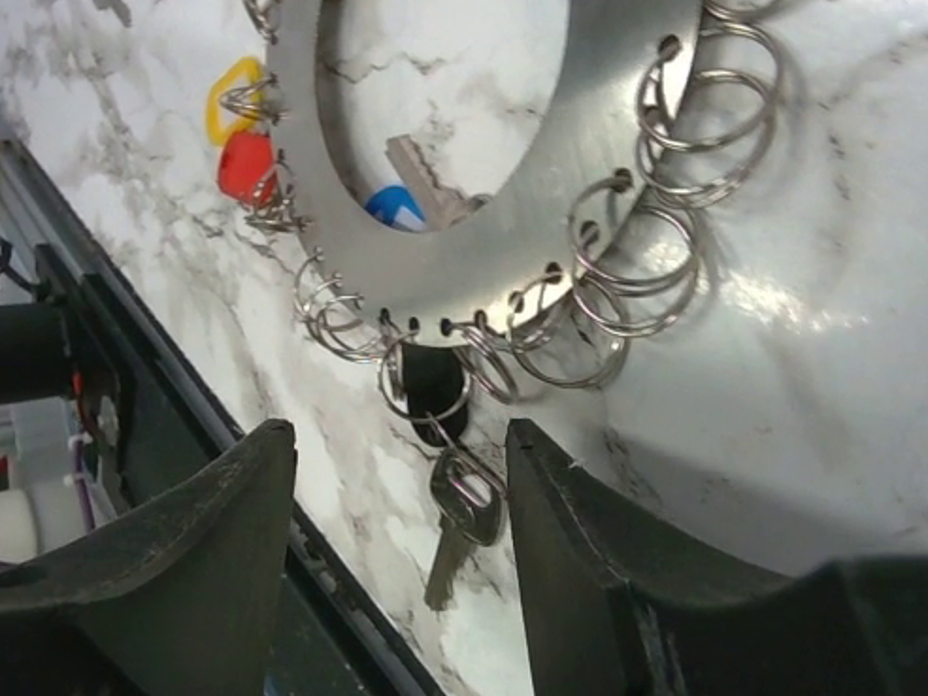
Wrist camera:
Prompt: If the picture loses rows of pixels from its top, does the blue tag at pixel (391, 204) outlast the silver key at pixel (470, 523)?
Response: no

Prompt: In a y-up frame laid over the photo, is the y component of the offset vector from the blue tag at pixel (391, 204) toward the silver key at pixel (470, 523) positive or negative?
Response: negative

